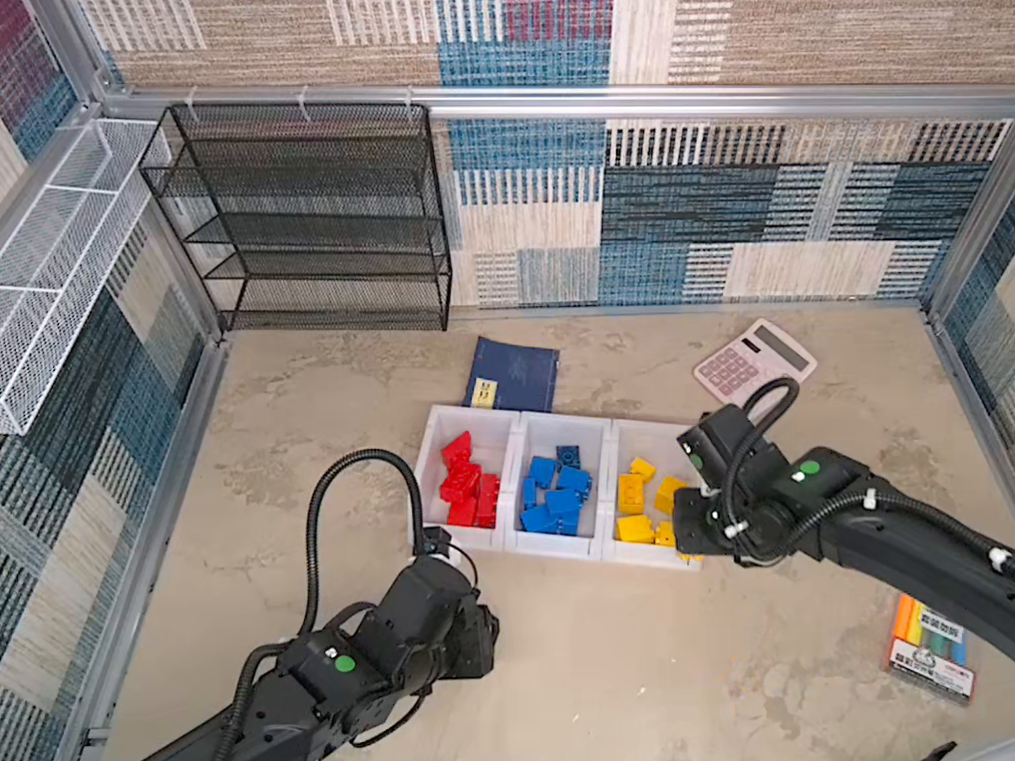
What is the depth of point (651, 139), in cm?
103.8
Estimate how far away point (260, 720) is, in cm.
53.1
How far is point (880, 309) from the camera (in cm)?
125.6
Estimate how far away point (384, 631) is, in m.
0.629
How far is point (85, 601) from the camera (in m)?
0.917
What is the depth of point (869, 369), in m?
1.146
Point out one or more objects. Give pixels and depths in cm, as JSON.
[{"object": "blue notebook", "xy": [502, 375], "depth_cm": 113.7}, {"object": "white wire mesh basket", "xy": [78, 223], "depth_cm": 85.2}, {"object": "black wire mesh shelf", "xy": [289, 215], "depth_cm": 111.8}]
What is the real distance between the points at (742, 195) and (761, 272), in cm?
16.1
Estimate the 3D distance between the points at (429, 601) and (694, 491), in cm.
29.5
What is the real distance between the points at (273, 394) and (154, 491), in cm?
21.2
